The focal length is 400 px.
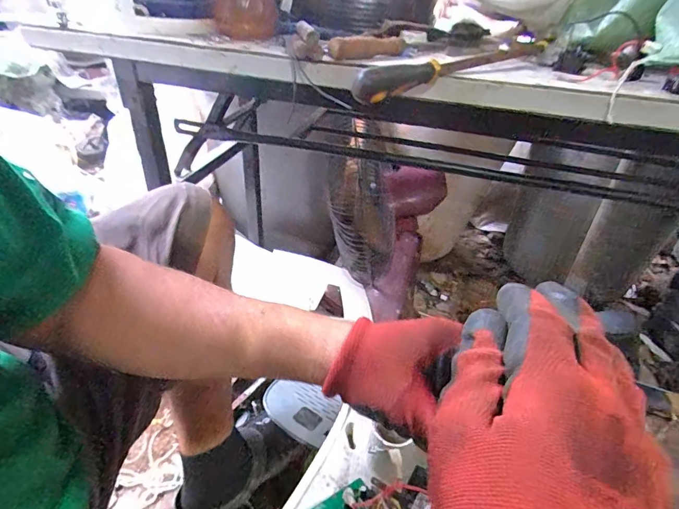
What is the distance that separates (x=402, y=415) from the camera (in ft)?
0.83

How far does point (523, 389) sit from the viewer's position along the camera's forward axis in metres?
0.16

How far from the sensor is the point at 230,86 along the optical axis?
53.6 cm

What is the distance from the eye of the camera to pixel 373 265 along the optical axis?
3.733 ft

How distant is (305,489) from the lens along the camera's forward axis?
42.7 centimetres

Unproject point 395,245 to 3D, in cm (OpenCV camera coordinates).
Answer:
(14.6, -2.2, 105.3)

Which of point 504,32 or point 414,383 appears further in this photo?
point 504,32

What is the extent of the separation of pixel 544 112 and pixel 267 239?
930 mm

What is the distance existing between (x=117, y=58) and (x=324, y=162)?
0.56 metres

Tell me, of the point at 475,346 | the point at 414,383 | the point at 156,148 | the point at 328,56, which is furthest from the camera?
the point at 156,148

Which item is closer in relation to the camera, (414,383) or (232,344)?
(414,383)

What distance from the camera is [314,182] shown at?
3.589 feet

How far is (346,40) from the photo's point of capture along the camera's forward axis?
0.47 m

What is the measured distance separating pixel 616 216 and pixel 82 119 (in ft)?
7.43

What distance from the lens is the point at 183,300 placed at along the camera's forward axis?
0.32 m

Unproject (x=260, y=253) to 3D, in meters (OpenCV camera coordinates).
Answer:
(-0.217, -0.004, 1.111)

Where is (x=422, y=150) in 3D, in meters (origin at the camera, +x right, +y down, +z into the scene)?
(0.130, -0.163, 0.637)

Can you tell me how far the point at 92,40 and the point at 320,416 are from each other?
2.183ft

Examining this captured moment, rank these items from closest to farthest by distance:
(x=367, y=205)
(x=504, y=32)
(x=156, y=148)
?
(x=156, y=148) < (x=504, y=32) < (x=367, y=205)

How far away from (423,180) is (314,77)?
1.834ft

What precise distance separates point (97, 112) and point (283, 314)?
6.952 ft

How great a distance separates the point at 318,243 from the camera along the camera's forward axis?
120.4 cm
